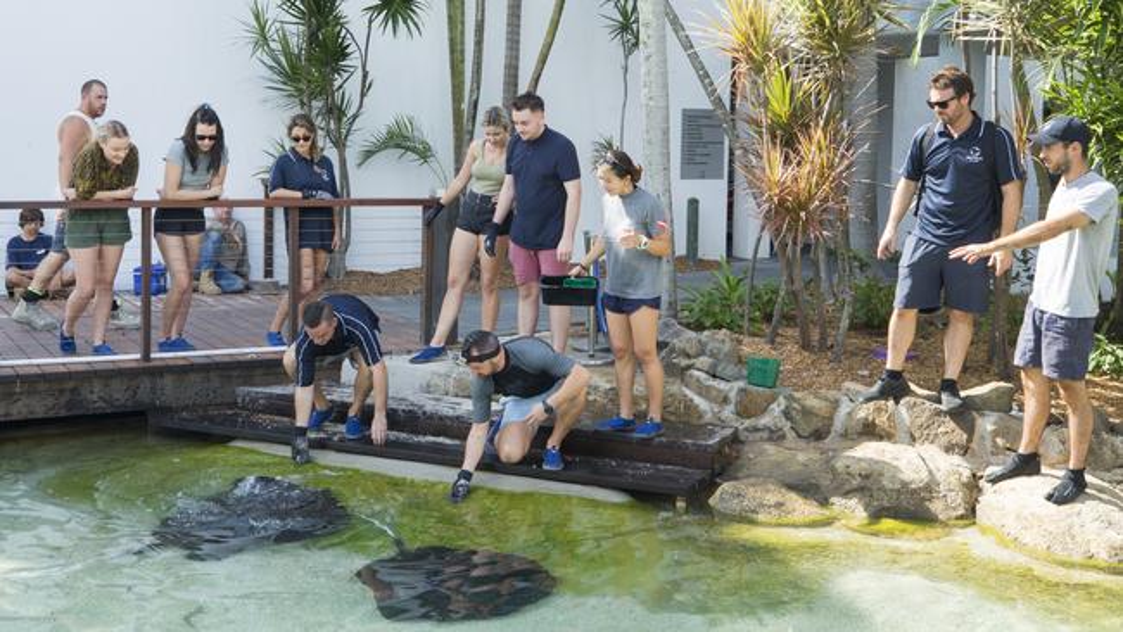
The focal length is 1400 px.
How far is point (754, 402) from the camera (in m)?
7.922
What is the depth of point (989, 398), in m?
7.465
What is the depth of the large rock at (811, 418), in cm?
775.4
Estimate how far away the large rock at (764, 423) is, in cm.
784.8
